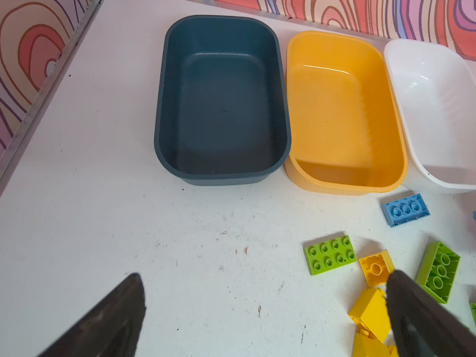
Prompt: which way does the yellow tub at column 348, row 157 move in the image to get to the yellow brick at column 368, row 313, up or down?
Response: Down.

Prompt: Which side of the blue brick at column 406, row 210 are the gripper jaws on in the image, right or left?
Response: Left.

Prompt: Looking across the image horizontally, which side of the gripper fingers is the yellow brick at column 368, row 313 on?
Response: Right.

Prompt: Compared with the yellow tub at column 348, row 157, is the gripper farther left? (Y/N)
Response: Y.

